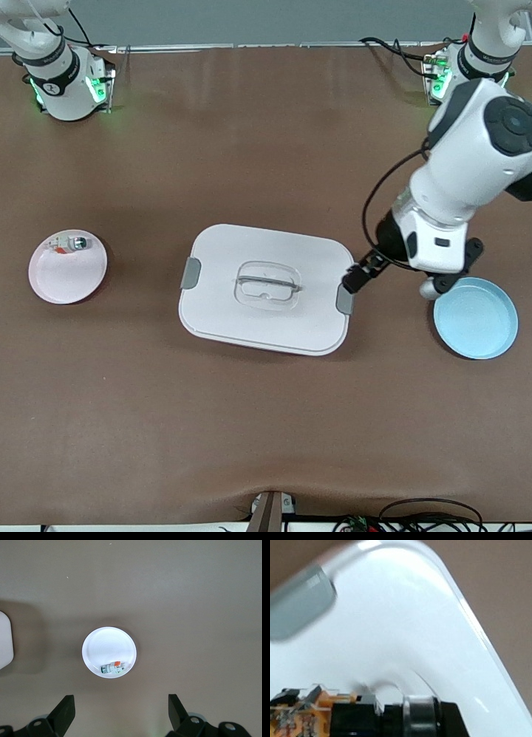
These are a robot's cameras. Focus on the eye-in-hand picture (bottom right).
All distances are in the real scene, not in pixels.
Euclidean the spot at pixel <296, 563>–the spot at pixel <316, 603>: 0.159 m
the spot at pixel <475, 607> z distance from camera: 0.525 m
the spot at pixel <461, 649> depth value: 0.349 m
